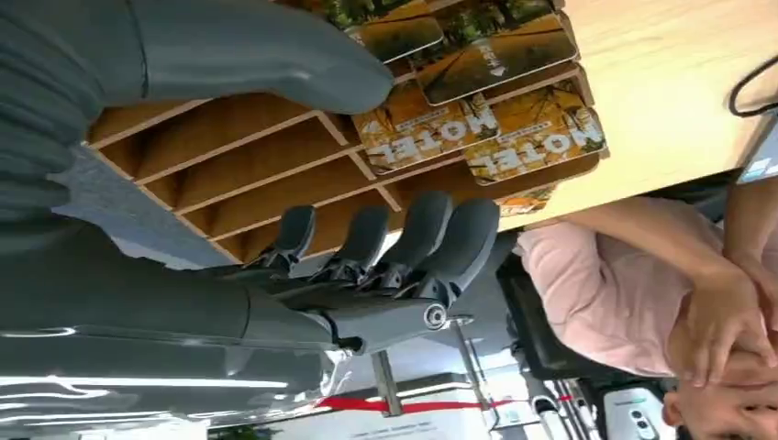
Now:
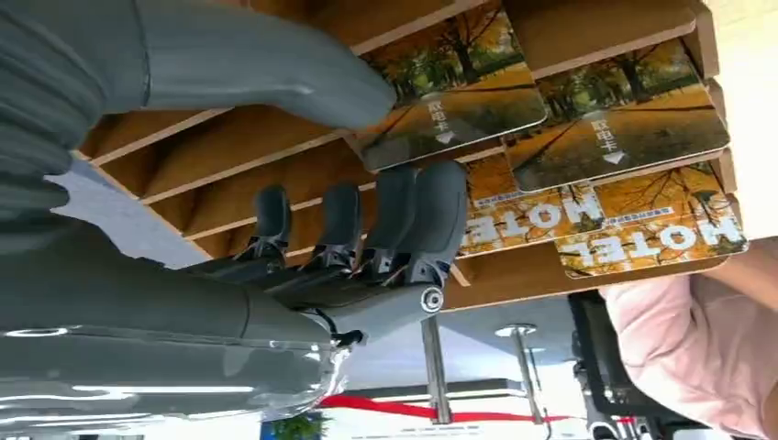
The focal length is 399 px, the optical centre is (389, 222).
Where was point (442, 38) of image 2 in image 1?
out of view
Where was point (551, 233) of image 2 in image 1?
[460, 143]
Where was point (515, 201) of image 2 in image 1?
[428, 122]
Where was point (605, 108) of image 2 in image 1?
[487, 36]
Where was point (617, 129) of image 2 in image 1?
[498, 50]
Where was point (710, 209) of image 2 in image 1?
[577, 120]
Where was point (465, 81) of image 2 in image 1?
[377, 15]
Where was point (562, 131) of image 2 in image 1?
[458, 56]
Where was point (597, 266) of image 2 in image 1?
[500, 172]
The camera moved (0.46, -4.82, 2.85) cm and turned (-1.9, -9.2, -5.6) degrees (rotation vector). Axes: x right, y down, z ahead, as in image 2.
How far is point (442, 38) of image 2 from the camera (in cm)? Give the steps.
Match in image 1: out of view, so can't triangulate
Depth ≈ 15.7 cm
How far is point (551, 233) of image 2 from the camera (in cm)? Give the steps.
Match in image 1: (460, 143)
Lens distortion: small
Without the rotation = (460, 143) rotated by (1.9, 9.2, 5.6) degrees = (538, 136)
Parallax in y = 136 − 233 = -97 px
Pixels from centre = 136 − 222 = -86 px
Depth = (focal length × move down − pixels from centre × move ahead) / parallax = (399 × (-4.82) − (-86) × 2.85) / (-97) = (-1923.18 − (-245.1)) / (-97) = -1678.08 / (-97) = 17.3 cm
